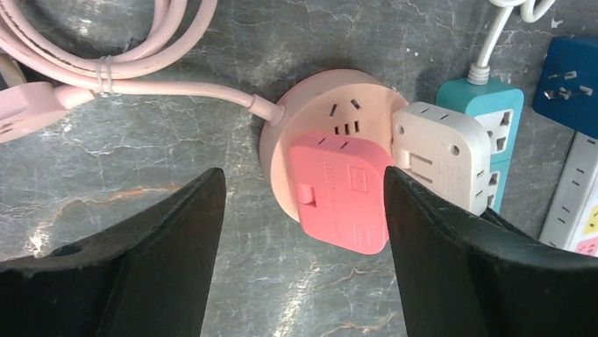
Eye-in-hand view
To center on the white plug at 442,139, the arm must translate right.
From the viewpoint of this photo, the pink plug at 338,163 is 18.4cm away.
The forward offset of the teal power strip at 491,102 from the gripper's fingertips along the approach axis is 8.8cm.
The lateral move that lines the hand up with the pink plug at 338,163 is 1.7cm to the right.
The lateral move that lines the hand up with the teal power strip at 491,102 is 12.2cm to the right.
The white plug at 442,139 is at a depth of 19.3cm.
